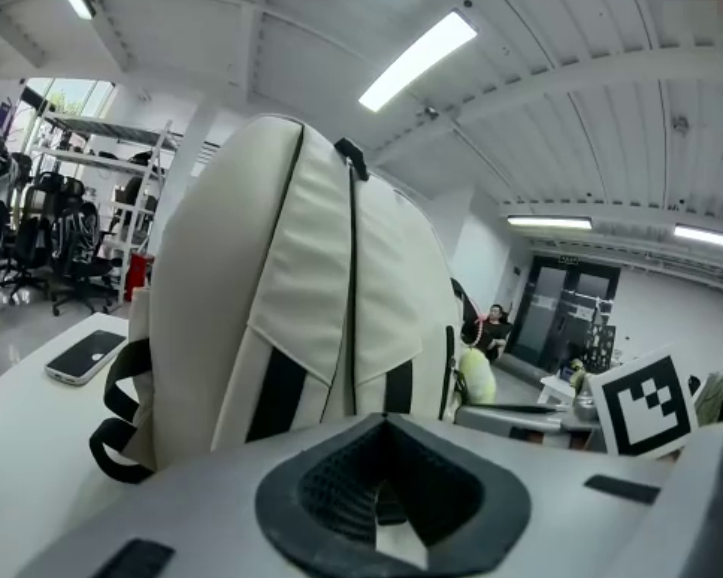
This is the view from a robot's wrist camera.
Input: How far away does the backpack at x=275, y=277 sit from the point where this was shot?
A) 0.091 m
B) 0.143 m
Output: B) 0.143 m
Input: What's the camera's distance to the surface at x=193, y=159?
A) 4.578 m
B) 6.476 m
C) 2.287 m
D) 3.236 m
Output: C) 2.287 m
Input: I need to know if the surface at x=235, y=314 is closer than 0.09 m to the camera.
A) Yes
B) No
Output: B) No
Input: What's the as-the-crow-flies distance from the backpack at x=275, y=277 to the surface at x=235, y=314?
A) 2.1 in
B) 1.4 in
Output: B) 1.4 in
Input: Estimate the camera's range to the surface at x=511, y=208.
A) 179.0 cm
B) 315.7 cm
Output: B) 315.7 cm
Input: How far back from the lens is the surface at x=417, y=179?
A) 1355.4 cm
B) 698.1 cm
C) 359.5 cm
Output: C) 359.5 cm
